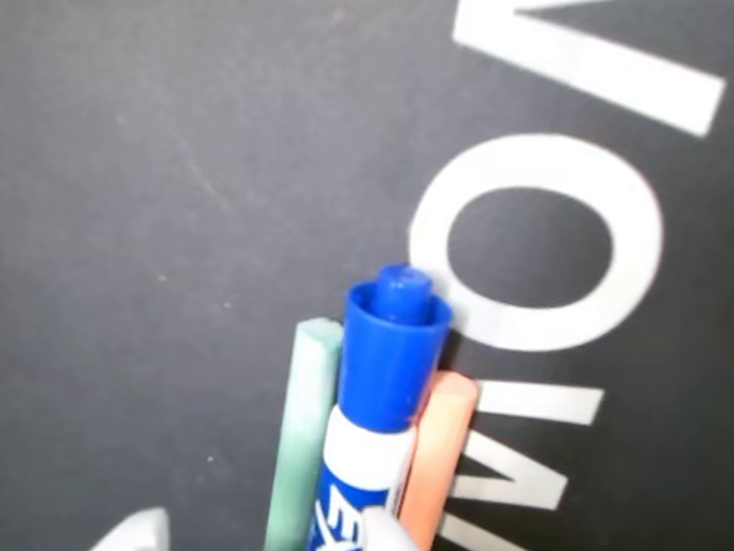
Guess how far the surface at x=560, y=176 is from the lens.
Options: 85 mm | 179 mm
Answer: 85 mm
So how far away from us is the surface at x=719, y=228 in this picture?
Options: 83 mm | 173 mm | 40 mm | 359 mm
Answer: 83 mm
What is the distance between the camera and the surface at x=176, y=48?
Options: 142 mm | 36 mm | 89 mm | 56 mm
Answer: 89 mm
